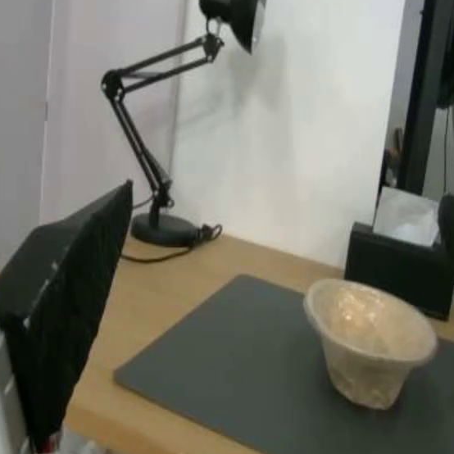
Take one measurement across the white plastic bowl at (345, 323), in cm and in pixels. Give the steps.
Physical size ≈ 14.0 cm
Opposite edges: (308, 292), (407, 375)
Size in pixels = sqrt((407 - 308)^2 + (375 - 292)^2) = 129 px
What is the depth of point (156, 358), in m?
0.46
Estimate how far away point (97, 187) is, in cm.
113.7
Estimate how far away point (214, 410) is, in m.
0.40
